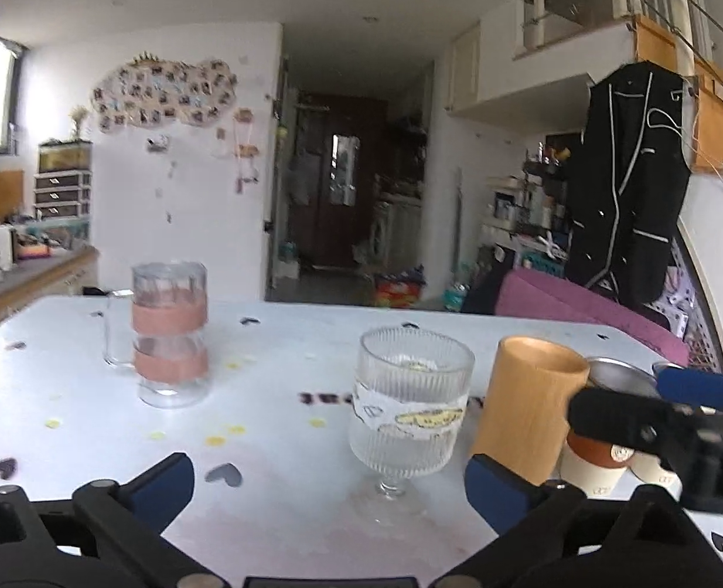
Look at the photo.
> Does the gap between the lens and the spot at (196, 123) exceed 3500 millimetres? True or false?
False
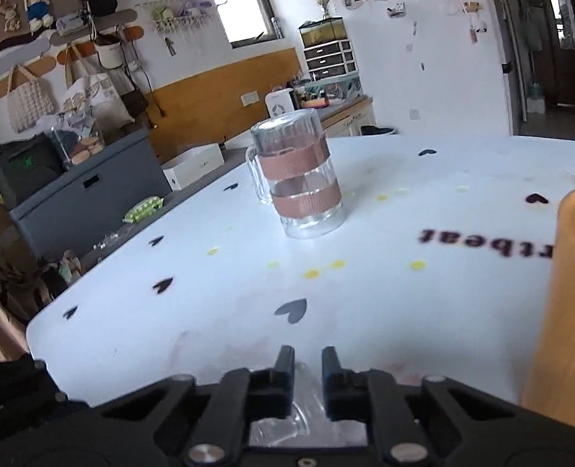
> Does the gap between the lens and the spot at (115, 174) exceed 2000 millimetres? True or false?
False
